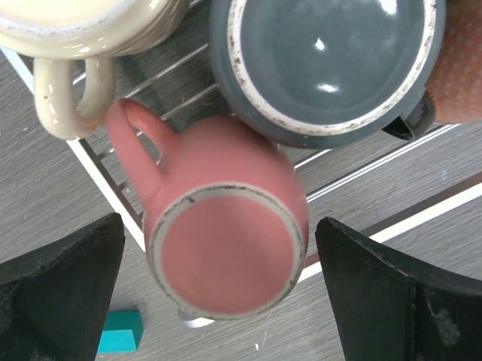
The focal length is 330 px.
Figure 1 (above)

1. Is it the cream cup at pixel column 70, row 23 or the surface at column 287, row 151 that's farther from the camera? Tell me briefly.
The surface at column 287, row 151, I'd say.
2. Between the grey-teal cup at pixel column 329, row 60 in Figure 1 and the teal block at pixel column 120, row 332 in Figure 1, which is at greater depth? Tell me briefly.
Looks like the teal block.
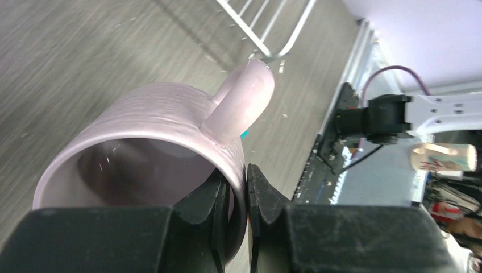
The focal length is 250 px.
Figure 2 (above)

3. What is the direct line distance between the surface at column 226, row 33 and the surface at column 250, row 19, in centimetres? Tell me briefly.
About 6.2 centimetres apart.
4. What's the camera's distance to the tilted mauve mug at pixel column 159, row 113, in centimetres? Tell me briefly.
Maybe 10.8 centimetres.
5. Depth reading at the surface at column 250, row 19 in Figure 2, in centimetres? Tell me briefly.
Roughly 40.6 centimetres.
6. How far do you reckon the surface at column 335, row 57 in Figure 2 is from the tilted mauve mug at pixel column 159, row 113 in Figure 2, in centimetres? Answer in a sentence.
I'd say 54.0 centimetres.
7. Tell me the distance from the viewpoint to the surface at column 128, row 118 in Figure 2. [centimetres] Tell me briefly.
10.3 centimetres or so.
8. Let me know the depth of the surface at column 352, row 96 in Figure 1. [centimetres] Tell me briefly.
About 12.0 centimetres from the camera.
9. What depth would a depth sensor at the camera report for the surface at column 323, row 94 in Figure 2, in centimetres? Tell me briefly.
Estimated at 52.3 centimetres.
